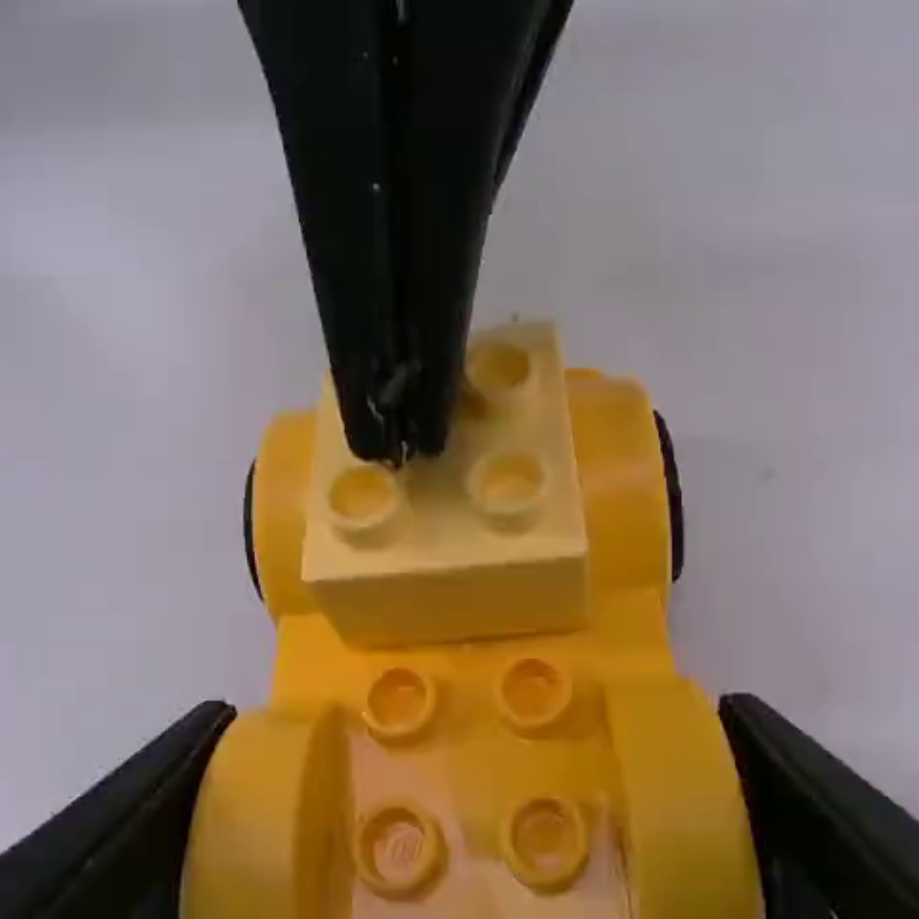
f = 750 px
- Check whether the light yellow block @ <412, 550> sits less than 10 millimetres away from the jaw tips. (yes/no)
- No.
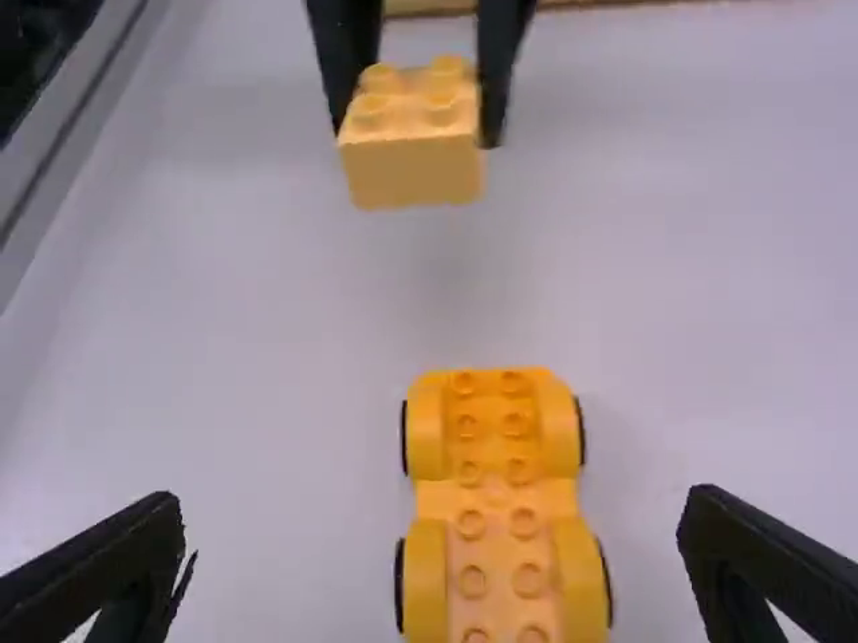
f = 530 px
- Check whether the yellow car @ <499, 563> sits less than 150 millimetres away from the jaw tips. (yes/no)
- Yes.
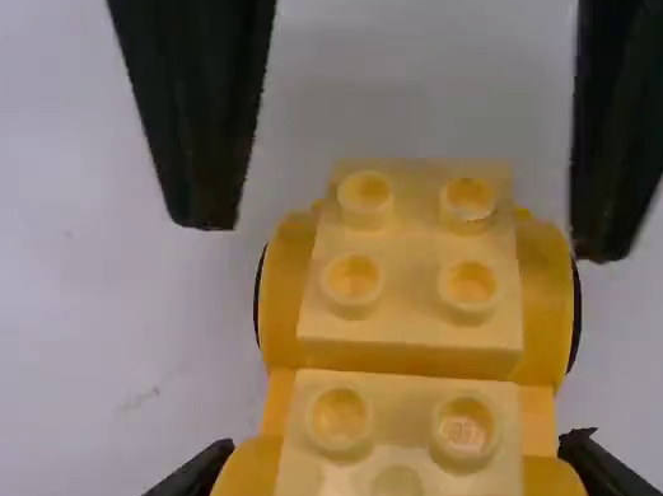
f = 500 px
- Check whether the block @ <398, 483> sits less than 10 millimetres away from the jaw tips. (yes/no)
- No.
